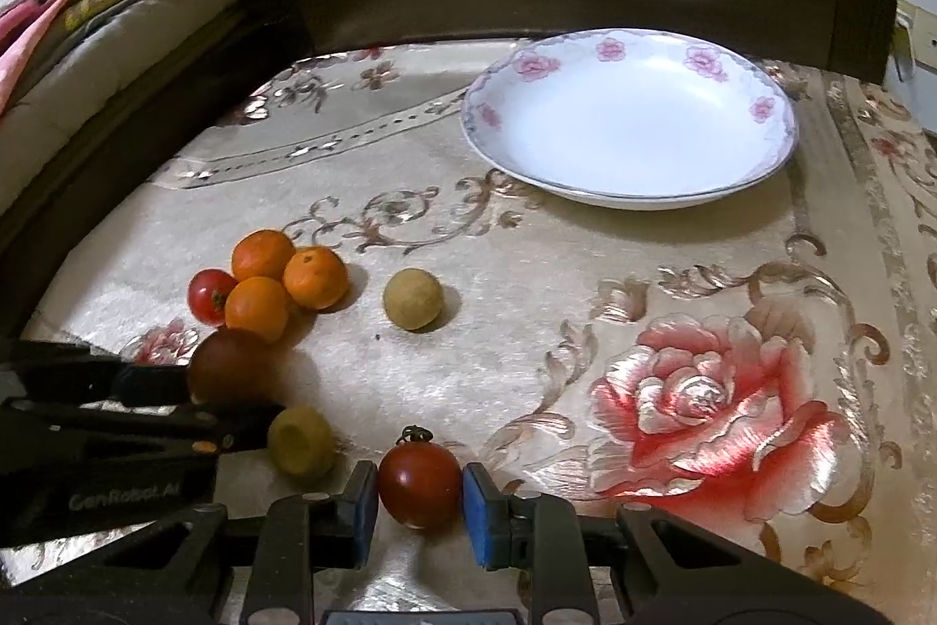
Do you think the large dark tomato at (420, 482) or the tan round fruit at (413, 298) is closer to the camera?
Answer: large dark tomato
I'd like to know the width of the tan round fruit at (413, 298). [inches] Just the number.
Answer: 1.0
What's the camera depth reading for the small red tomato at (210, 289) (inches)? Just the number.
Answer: 9.2
